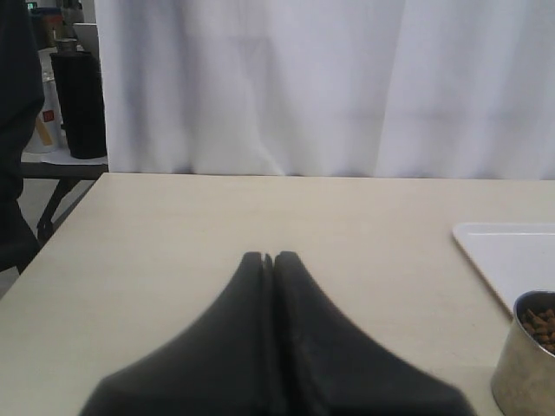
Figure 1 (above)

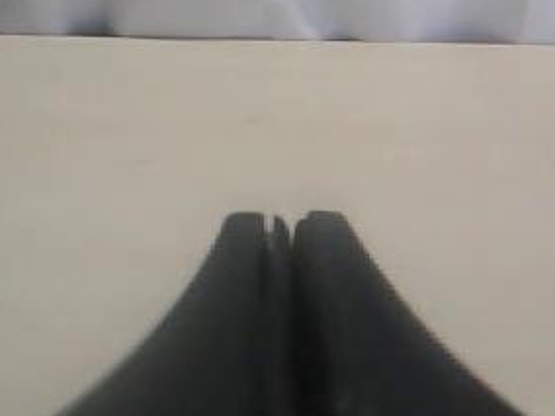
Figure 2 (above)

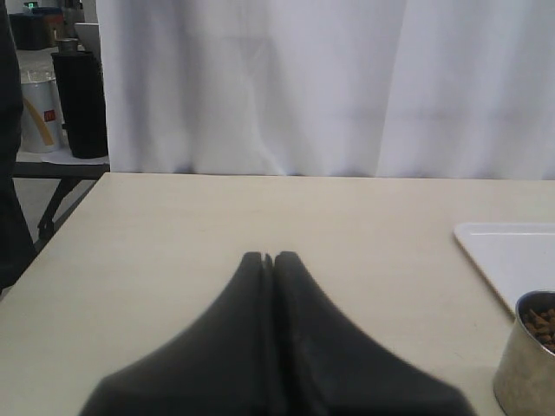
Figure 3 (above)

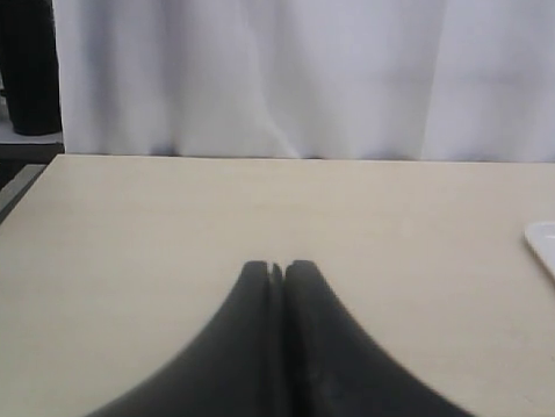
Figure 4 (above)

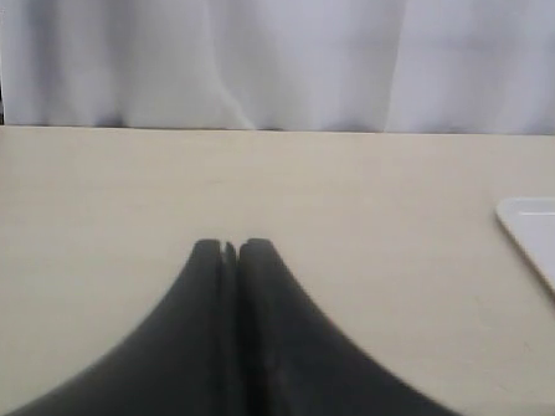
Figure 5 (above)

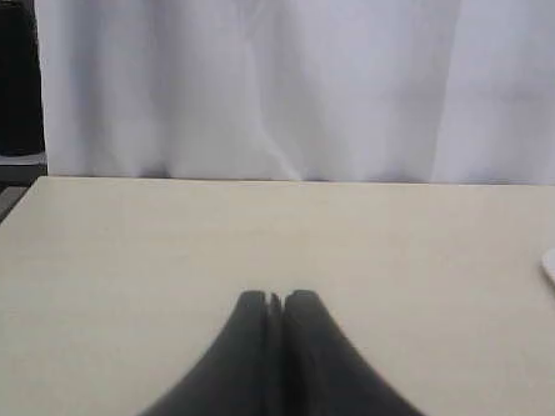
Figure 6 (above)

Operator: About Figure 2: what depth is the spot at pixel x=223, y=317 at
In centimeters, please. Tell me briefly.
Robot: About 9.1 cm from the camera.
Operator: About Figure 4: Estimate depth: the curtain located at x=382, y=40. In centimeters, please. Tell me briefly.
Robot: Approximately 61.9 cm.
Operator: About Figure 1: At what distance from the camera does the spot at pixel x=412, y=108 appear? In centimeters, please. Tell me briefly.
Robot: Depth: 65.5 cm.
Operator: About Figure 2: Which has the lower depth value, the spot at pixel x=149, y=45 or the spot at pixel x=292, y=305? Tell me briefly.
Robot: The spot at pixel x=292, y=305.
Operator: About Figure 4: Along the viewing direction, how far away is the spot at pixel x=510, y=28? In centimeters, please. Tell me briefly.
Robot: 62.1 cm.
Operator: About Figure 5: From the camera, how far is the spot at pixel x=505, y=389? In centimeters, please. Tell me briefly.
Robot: I'd say 40.4 cm.
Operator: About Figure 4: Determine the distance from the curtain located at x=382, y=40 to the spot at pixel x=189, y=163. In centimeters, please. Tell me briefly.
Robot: That's roughly 26.3 cm.
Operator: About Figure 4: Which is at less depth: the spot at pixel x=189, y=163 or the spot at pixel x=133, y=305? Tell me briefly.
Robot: Pretty sure it's the spot at pixel x=133, y=305.
